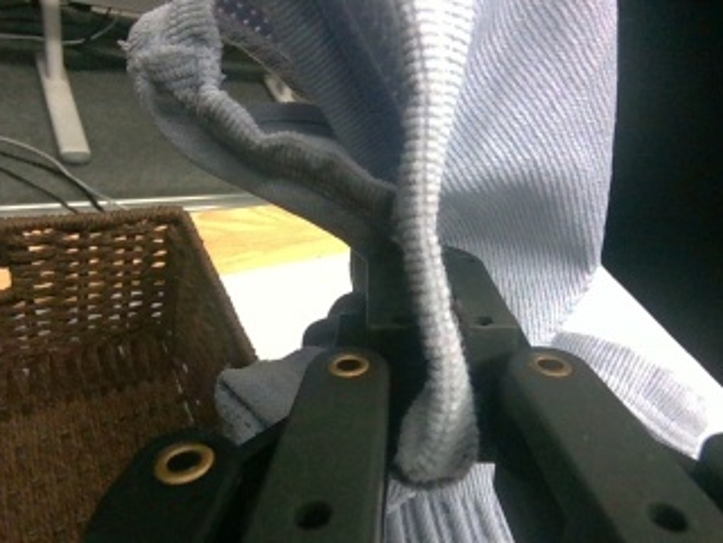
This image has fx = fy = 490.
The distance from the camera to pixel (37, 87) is 145.8 centimetres.
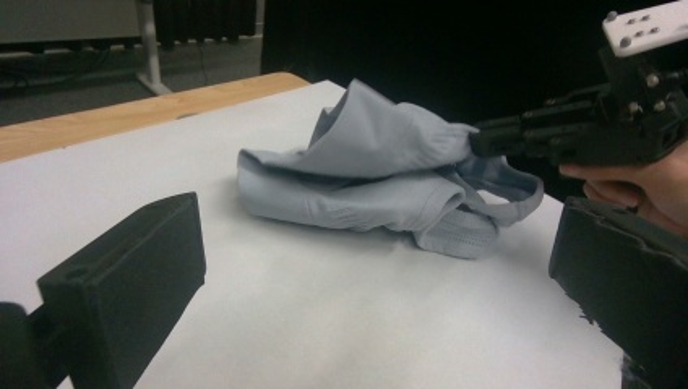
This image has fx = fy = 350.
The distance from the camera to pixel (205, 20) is 218.0 centimetres.
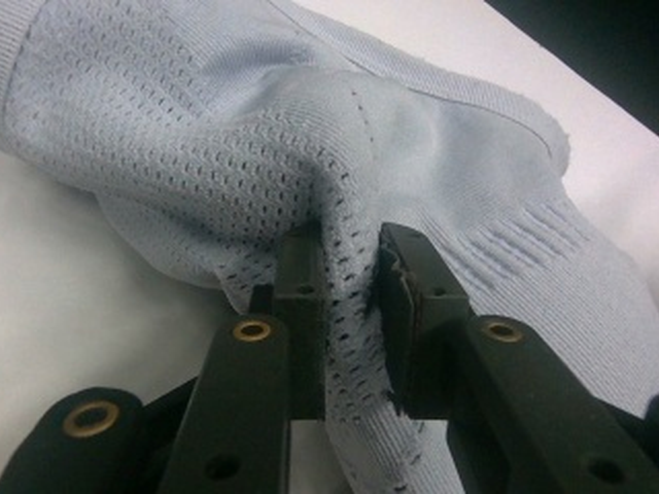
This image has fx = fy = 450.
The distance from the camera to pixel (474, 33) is 34.6 centimetres.
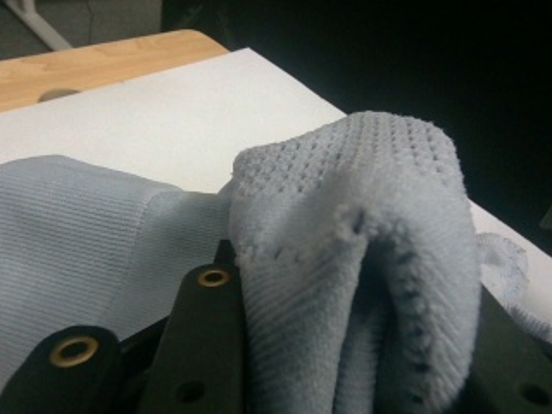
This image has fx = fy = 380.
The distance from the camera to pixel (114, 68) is 41.7 centimetres.
